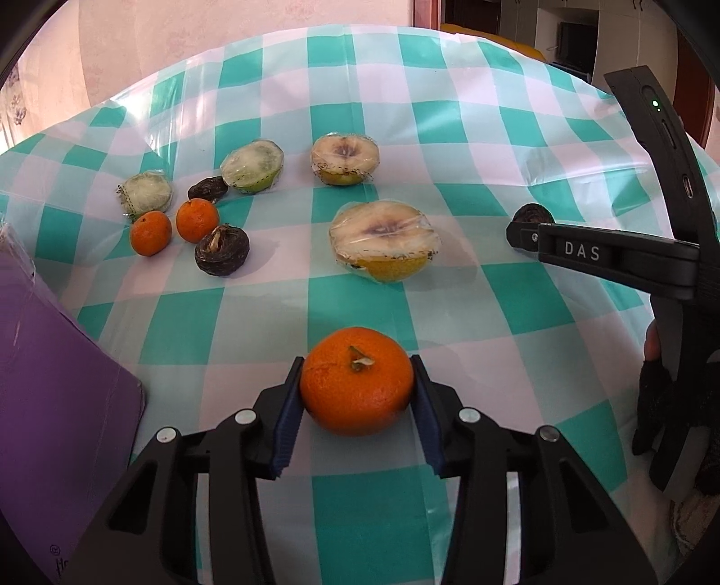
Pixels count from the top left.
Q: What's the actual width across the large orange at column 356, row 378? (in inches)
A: Close to 1.6 inches.
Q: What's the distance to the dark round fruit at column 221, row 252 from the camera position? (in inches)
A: The dark round fruit at column 221, row 252 sits about 6.3 inches away.
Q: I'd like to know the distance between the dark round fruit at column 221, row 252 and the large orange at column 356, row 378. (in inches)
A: They're about 4.9 inches apart.
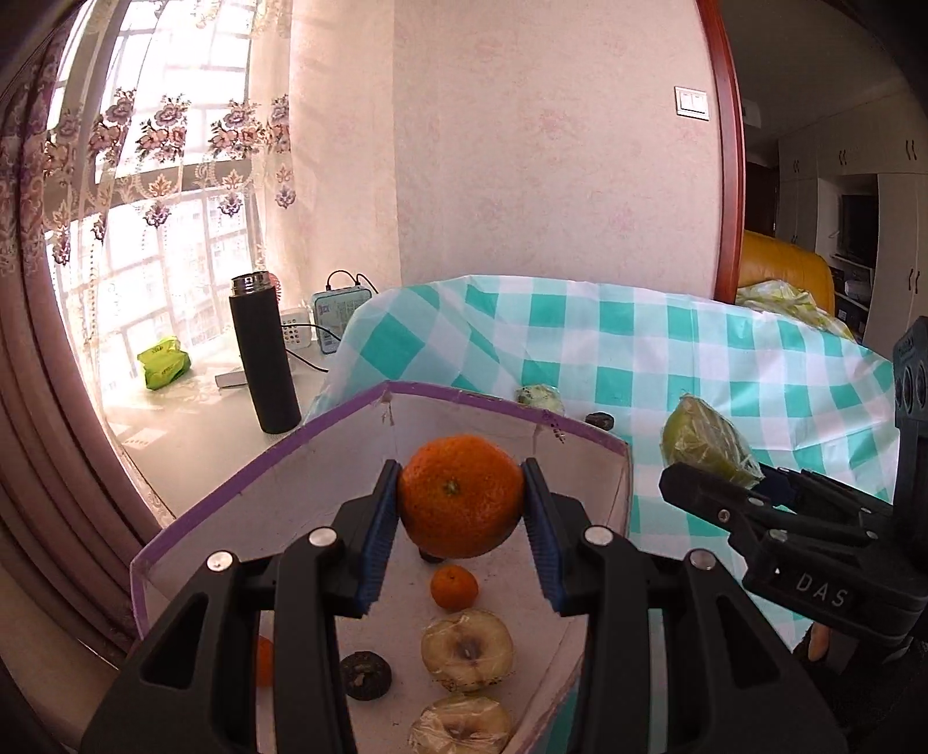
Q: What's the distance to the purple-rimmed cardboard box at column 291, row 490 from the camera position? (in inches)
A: The purple-rimmed cardboard box at column 291, row 490 sits about 10.8 inches away.
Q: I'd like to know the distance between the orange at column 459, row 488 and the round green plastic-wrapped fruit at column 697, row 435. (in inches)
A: They're about 4.3 inches apart.
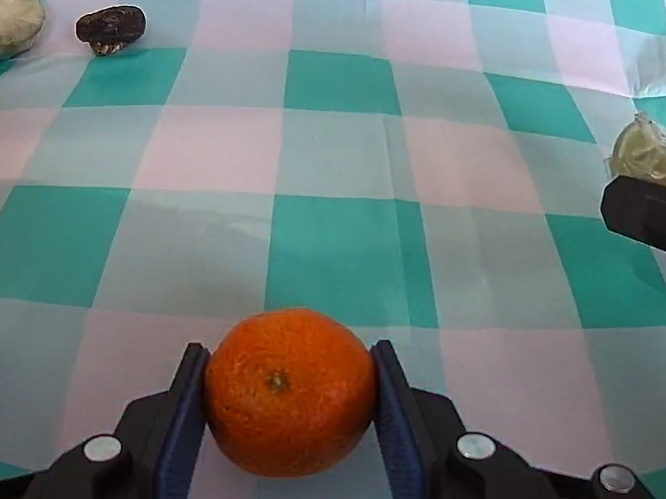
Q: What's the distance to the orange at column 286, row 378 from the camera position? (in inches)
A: The orange at column 286, row 378 sits about 3.8 inches away.
